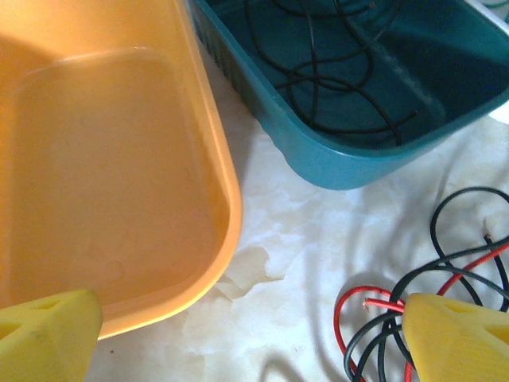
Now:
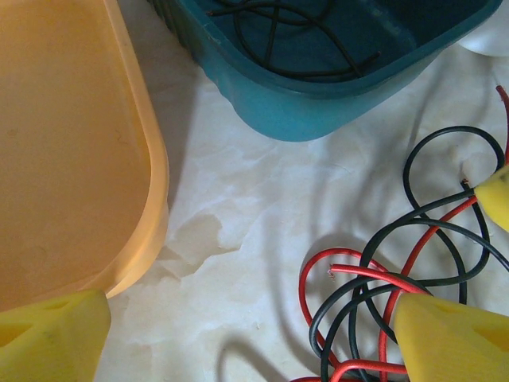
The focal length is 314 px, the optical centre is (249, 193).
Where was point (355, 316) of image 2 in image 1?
[383, 347]
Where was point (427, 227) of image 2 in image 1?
[451, 274]
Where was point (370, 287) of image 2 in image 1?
[397, 322]
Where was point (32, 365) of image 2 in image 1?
on the gripper
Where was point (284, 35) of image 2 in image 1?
[328, 97]
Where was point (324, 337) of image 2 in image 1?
[356, 365]
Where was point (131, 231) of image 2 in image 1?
[193, 255]
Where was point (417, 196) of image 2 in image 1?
[443, 245]
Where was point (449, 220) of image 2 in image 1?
[472, 270]
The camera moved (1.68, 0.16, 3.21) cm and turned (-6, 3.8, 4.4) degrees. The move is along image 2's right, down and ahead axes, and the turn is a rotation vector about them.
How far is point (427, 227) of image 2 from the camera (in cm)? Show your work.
Same point in image 1: (451, 274)
Lens distortion: small
With the camera's turn undone = (451, 274) rotated by (6, -3.8, -4.4) degrees = (423, 223)
Disparity in x = 423 − 427 = -4 px, too small to triangulate
Estimated depth ≈ 17.8 cm
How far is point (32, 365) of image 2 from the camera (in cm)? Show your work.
Same point in image 1: it moves with the camera, so can't triangulate
Estimated depth ≈ 6.3 cm
